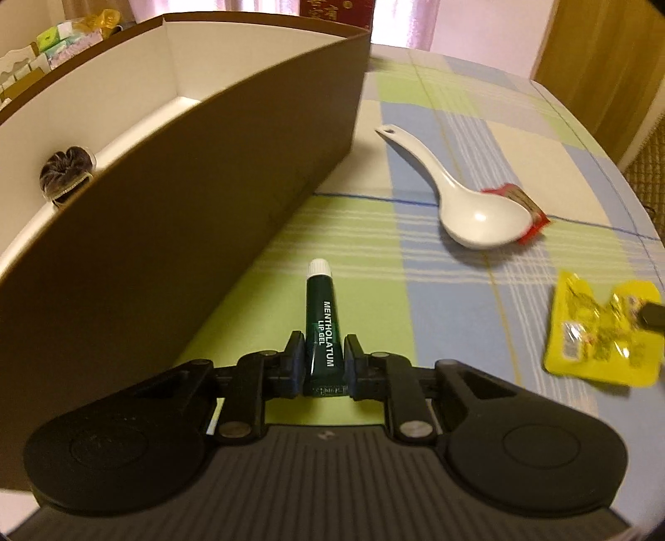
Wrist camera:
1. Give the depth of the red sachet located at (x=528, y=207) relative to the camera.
21.3 cm
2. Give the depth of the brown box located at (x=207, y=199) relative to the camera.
12.4 cm
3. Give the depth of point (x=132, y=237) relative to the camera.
9.2 cm
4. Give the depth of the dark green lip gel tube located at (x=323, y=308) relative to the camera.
16.0 cm
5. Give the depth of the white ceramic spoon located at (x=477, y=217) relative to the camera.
21.3 cm
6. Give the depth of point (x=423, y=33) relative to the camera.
108.0 cm
